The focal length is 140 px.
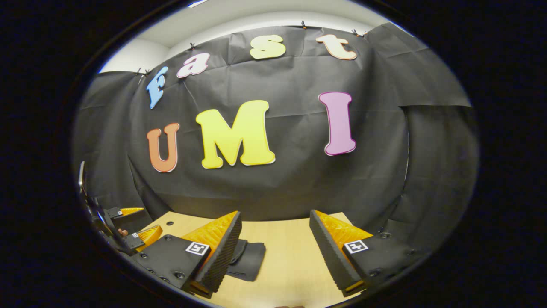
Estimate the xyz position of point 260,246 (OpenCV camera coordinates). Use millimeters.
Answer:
(-57, 409, 443)

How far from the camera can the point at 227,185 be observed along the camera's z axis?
0.612 m

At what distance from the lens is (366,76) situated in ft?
1.572

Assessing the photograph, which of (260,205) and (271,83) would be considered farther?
(260,205)

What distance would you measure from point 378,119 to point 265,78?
611 mm

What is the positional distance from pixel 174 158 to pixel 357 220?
1.120 m

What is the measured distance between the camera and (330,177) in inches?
23.31

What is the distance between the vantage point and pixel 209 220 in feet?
2.170

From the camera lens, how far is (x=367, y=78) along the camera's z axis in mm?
483

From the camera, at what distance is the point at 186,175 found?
0.621 meters

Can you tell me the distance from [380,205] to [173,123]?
4.300 feet

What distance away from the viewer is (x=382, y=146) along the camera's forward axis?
55.0cm

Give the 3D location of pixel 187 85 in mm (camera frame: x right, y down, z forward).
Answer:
(-481, -452, 540)

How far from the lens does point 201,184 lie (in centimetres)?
62.3

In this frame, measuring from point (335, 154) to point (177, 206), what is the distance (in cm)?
97.0

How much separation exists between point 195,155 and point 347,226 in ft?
2.266

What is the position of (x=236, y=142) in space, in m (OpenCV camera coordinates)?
(-0.167, -0.074, 0.577)

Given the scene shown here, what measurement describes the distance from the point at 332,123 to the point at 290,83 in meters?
0.282

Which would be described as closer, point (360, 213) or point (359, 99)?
point (359, 99)

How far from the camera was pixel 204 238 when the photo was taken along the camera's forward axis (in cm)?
7.7

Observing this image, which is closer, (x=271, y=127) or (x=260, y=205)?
(x=271, y=127)
